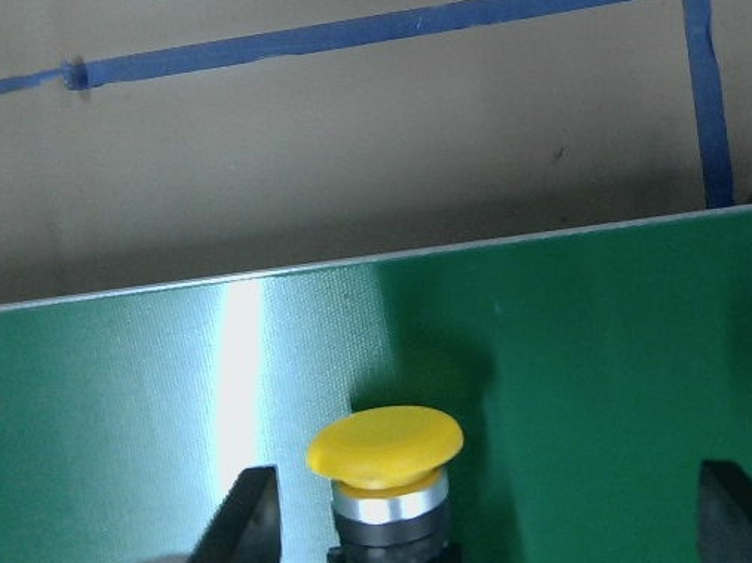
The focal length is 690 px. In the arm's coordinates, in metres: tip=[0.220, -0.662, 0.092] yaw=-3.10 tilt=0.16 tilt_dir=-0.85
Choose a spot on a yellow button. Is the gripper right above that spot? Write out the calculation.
Yellow button: pixel (389, 446)
Spot straight below the gripper: (488, 449)
Offset right in the image ≈ -0.024 m
Offset up in the image ≈ 0.007 m
Image right, in the arm's axes = (cos(yaw), sin(yaw)) = (cos(-3.10), sin(-3.10)) = (-0.999, -0.042)
Image up, in the arm's axes = (-sin(yaw), cos(yaw)) = (0.042, -0.999)
Move = offset right × image right + offset up × image up = -0.024 × (-0.999, -0.042) + 0.007 × (0.042, -0.999) = (0.024, -0.006) m
Target = tip + move = (0.220, -0.662) + (0.024, -0.006) = (0.244, -0.668) m
Distance to move = √(0.024² + (-0.006)²) = 0.025 m
Lined up (within 0.02 m)? 0.025 ≥ 0.02, so no
